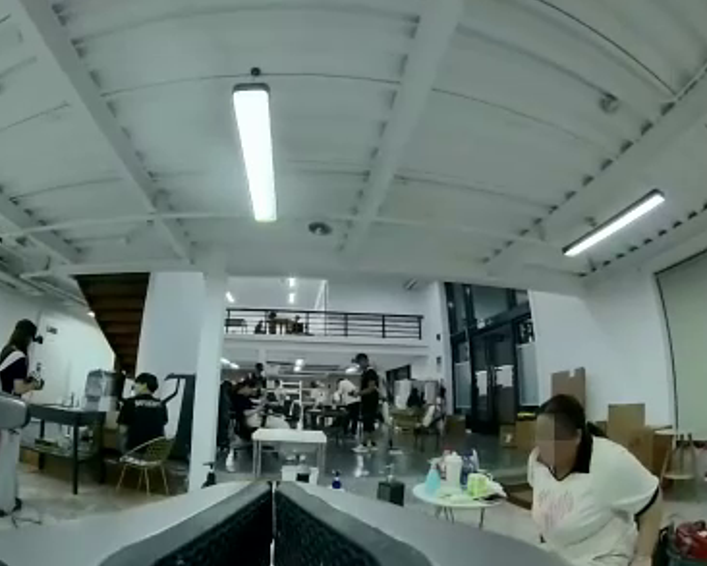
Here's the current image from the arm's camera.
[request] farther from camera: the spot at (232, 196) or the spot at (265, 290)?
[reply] spot at (265, 290)
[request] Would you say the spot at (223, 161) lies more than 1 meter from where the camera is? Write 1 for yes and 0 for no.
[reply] 1
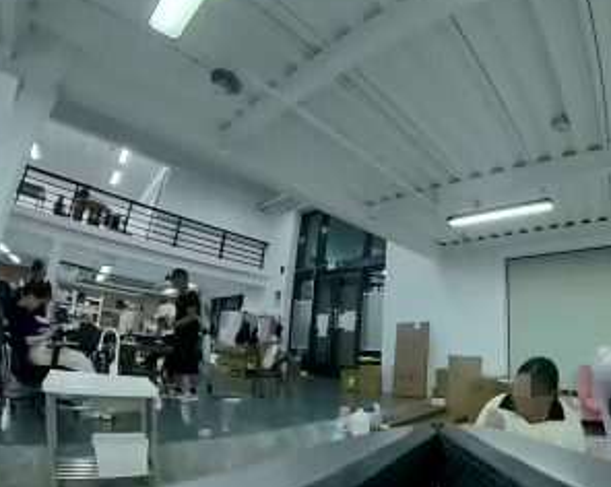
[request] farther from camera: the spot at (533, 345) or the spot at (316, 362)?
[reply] spot at (316, 362)
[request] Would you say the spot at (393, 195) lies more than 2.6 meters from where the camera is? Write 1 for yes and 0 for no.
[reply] 1
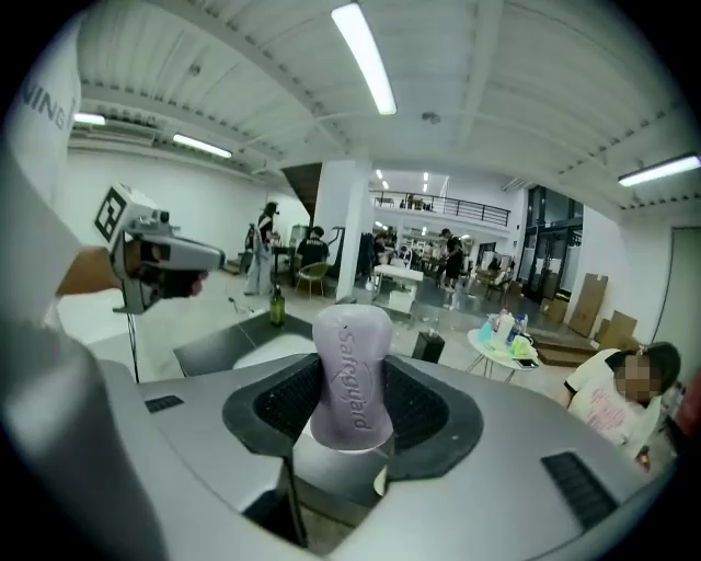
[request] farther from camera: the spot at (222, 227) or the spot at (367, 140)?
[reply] spot at (222, 227)
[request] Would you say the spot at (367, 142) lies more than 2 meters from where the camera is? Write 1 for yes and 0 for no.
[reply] 1
